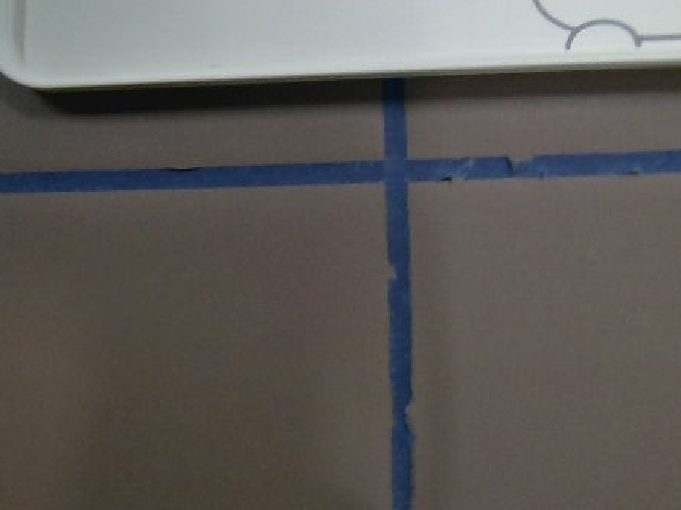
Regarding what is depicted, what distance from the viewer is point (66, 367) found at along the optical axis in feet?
1.009

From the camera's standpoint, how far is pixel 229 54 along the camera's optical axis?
12.52 inches

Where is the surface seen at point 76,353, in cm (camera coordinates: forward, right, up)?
(30.8, -11.7, -4.4)

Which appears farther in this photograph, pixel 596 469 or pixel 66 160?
pixel 66 160

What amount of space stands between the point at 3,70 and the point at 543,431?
0.284 metres

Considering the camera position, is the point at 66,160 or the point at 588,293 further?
the point at 66,160

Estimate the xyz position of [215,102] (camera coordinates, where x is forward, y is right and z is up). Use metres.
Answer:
(0.318, -0.057, 0.069)

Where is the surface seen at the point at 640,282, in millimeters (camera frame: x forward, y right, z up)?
(296, 123, -11)

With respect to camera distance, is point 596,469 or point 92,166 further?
point 92,166

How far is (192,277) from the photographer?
12.15 inches

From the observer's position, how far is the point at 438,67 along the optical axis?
30.3 centimetres

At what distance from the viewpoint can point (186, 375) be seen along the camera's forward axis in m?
0.304

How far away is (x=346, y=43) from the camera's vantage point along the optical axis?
31.5cm

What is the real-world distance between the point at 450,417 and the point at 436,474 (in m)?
0.024

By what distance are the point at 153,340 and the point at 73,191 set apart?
0.078 m

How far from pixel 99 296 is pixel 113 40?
0.389 ft

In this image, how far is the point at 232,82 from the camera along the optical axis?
312 mm

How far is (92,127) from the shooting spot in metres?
0.320

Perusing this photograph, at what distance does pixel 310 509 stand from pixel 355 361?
6.5cm

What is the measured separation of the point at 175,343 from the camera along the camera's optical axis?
0.306m

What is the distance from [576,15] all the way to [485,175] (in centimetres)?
8.0
